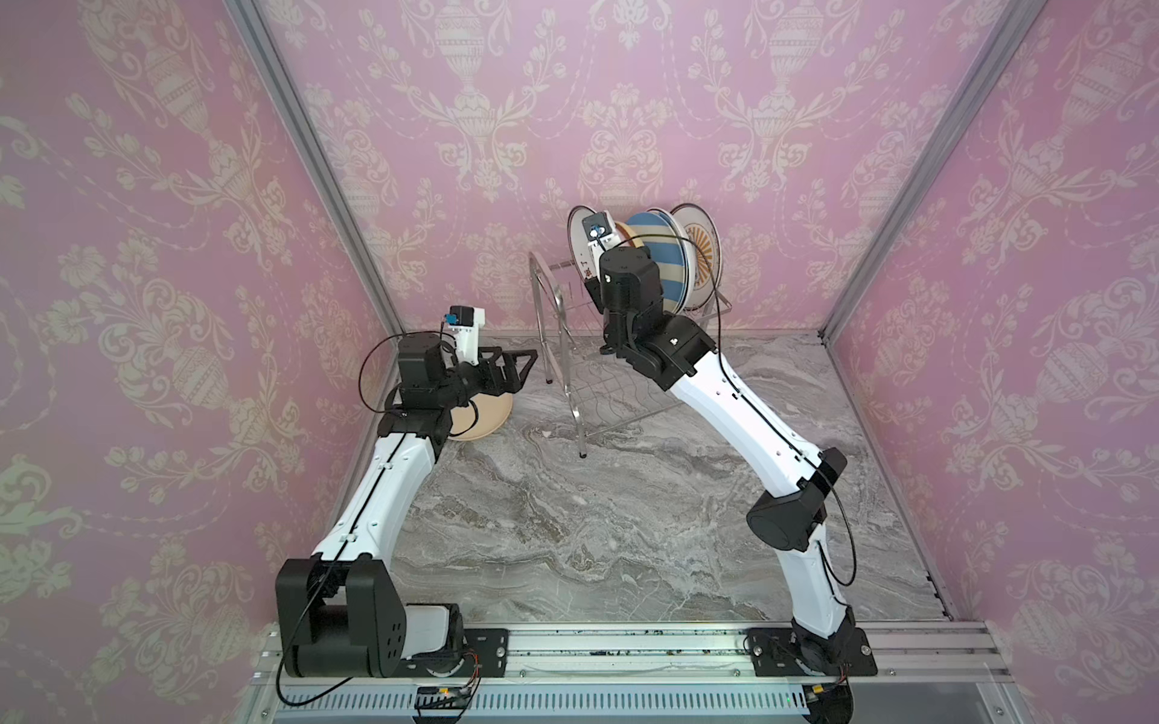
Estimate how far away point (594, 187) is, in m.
0.95
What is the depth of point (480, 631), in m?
0.77
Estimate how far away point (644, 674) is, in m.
0.74
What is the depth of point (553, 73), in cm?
79.2
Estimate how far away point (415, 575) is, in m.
0.84
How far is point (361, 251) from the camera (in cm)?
104.5
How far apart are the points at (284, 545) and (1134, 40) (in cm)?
147.7
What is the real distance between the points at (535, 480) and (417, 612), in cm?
40.8
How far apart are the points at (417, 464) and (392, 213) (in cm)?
68.7
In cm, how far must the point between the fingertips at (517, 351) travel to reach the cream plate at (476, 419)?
14.3
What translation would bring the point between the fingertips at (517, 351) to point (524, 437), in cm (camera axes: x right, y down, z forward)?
-2.0, 18.5, 23.4
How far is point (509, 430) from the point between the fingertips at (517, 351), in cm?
29.9
